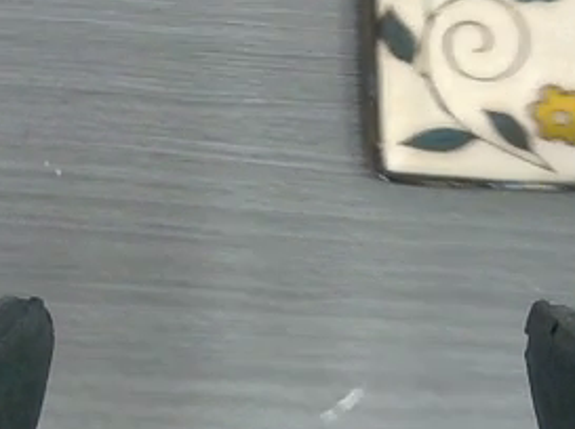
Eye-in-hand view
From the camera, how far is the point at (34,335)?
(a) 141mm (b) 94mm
(a)
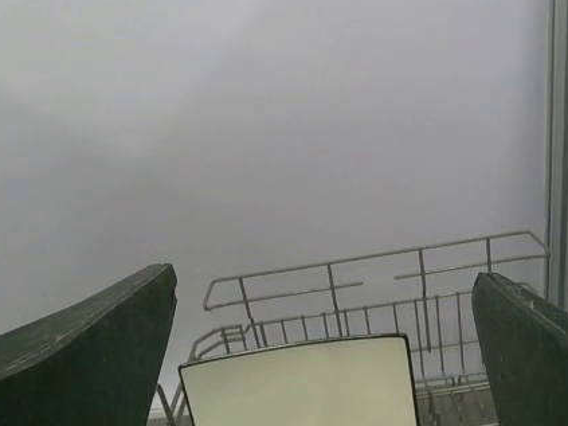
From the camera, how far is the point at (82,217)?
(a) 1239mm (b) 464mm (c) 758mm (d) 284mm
(c)
